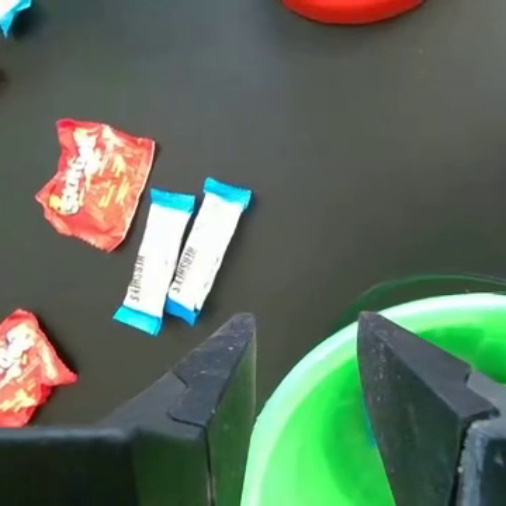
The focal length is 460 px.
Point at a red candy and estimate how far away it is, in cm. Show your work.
Position in the image: (87, 197)
Endpoints: (76, 237), (110, 127)
Size in pixels = √((110 − 76)² + (237 − 127)²) = 115 px
Physical size ≈ 8.1 cm
Depth = focal length × physical size ÷ size in pixels = 460 × 8.1 ÷ 115 = 32.4 cm
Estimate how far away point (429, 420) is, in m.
0.069
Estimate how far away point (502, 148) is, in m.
0.265
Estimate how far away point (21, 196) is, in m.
0.345
